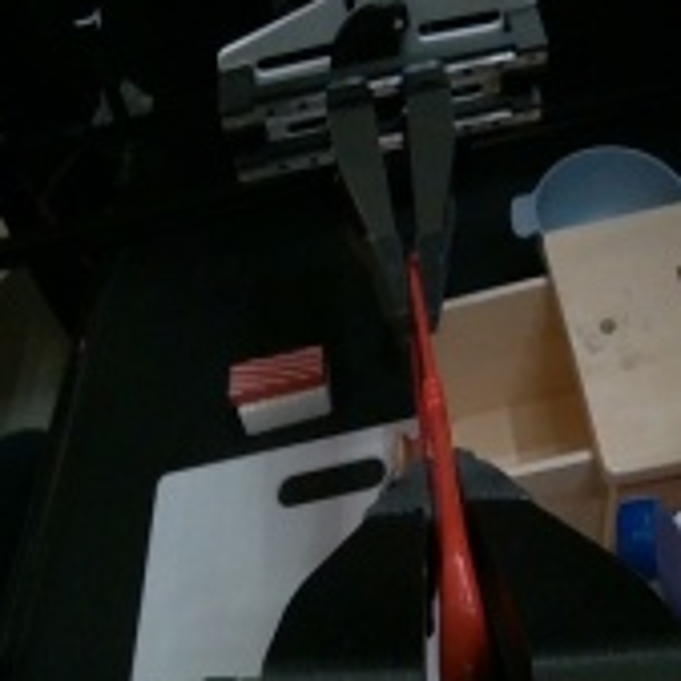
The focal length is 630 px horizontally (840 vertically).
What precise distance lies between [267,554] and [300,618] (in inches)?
14.22

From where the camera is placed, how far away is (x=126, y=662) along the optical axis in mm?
408

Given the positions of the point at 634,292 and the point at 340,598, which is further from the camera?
the point at 634,292

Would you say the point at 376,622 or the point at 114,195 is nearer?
the point at 376,622

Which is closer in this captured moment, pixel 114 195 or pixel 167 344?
pixel 167 344

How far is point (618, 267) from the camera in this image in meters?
0.376

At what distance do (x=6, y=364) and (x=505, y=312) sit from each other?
2.854ft

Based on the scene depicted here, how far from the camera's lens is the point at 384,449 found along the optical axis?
0.457m

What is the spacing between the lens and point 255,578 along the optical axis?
0.422 metres

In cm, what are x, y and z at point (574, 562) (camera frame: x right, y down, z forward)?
(3.3, 2.4, 8.5)

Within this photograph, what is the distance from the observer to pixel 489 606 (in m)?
0.092

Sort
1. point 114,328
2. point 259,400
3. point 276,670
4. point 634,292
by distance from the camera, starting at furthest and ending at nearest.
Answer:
point 114,328 → point 259,400 → point 634,292 → point 276,670

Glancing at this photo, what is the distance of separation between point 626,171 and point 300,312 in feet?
0.967

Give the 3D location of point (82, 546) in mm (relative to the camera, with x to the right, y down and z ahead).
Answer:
(-186, 112, 467)

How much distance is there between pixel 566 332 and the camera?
35.9 cm

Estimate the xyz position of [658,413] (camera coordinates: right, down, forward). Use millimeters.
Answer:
(166, 28, 312)

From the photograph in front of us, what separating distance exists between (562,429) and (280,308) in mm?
257

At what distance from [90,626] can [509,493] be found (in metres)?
0.395

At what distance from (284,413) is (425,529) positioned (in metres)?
0.385

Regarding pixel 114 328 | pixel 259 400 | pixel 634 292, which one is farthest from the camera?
pixel 114 328

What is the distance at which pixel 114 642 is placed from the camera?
1.372ft

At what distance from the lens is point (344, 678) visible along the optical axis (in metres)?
0.071

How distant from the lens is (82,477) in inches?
19.86
